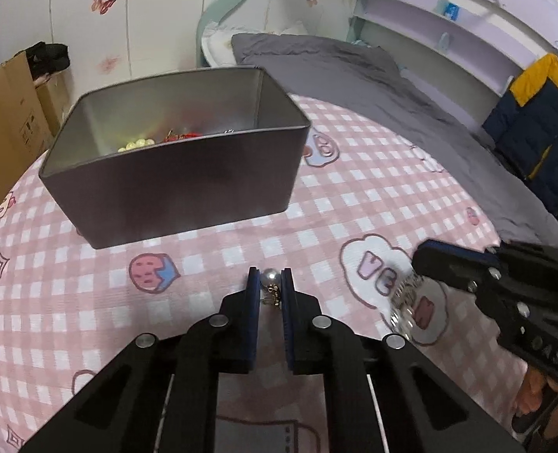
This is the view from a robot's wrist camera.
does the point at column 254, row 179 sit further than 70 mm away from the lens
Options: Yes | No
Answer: Yes
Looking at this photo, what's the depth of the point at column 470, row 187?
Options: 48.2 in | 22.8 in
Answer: 22.8 in
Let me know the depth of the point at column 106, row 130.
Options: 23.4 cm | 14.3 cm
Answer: 14.3 cm
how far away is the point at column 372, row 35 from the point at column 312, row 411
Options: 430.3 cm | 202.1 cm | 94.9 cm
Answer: 202.1 cm
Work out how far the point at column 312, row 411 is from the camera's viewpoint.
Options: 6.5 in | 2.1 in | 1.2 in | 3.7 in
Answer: 3.7 in
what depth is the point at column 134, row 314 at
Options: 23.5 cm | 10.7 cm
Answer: 10.7 cm
